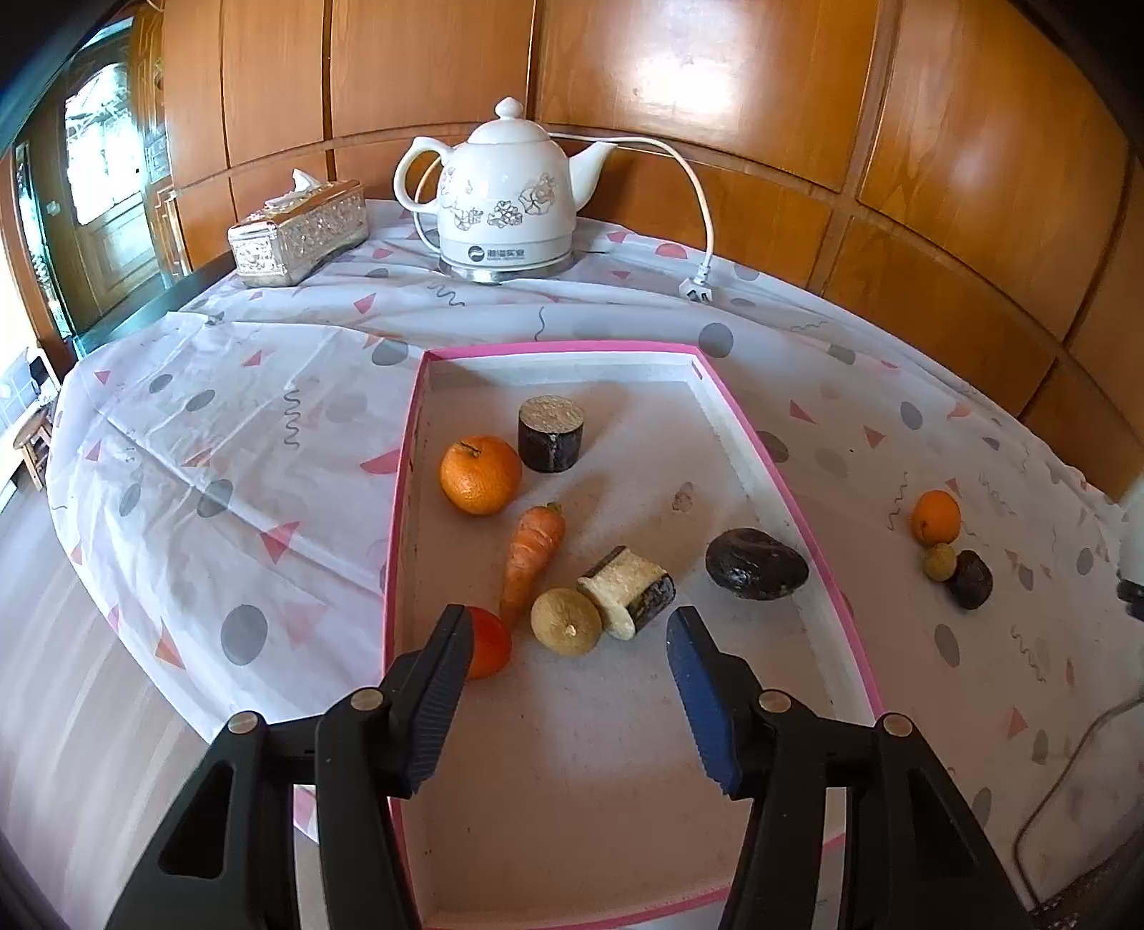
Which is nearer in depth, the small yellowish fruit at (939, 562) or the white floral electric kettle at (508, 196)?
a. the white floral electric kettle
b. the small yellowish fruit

b. the small yellowish fruit

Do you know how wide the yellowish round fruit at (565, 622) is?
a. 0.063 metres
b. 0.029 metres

b. 0.029 metres

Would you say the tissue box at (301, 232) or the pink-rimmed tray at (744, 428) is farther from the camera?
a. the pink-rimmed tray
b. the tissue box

b. the tissue box

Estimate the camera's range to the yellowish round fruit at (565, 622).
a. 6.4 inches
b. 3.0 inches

a. 6.4 inches

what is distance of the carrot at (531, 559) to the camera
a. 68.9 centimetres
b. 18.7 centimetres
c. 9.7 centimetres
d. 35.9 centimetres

b. 18.7 centimetres

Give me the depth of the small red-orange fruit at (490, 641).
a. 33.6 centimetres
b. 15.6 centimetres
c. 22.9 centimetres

b. 15.6 centimetres

